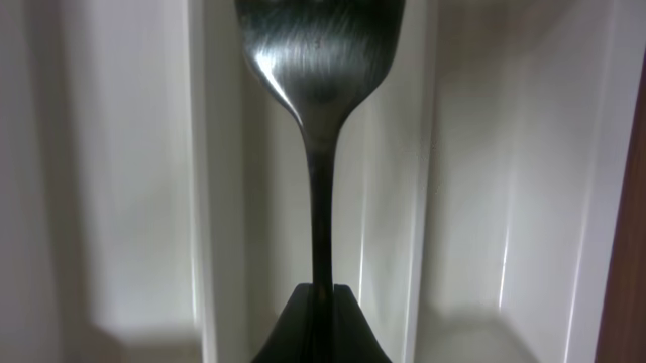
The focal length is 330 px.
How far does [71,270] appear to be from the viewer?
0.604 feet

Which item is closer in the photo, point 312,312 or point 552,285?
point 312,312

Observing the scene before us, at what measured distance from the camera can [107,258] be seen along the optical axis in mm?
187

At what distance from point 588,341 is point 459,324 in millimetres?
72

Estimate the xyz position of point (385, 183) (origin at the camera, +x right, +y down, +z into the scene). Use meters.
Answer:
(0.041, 0.002, 0.207)

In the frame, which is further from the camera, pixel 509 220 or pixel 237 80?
pixel 509 220

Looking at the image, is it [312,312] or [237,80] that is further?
[237,80]

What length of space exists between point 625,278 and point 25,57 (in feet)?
1.39

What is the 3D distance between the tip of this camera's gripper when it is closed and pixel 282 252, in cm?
11.1

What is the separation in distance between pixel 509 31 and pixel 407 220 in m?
0.14

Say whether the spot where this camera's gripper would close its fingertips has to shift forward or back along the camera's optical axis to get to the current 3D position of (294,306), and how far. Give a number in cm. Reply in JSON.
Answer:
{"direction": "back", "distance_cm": 1.7}

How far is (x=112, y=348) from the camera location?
7.63 inches

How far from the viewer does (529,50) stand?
20.6 centimetres

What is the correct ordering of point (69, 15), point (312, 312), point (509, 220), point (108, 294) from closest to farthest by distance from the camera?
point (312, 312)
point (69, 15)
point (108, 294)
point (509, 220)

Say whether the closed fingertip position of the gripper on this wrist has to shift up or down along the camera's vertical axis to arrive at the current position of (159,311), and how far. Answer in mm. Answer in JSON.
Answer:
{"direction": "down", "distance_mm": 44}

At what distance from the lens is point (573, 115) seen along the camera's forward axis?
182 millimetres

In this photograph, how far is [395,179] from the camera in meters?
0.21

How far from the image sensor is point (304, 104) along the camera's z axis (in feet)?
0.27

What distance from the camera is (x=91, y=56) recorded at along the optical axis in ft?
0.56

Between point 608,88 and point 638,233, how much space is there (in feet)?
0.50

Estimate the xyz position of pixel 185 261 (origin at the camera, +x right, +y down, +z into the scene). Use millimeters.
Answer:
(-80, 48, 194)

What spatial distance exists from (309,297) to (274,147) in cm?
12.3

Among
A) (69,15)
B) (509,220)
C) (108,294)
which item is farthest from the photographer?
(509,220)

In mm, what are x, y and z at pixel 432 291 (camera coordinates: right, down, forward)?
(77, 77, 225)

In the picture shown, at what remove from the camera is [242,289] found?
0.20 m

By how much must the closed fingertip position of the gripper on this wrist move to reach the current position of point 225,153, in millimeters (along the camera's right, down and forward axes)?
(-54, -50, 92)

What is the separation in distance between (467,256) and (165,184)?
0.20m
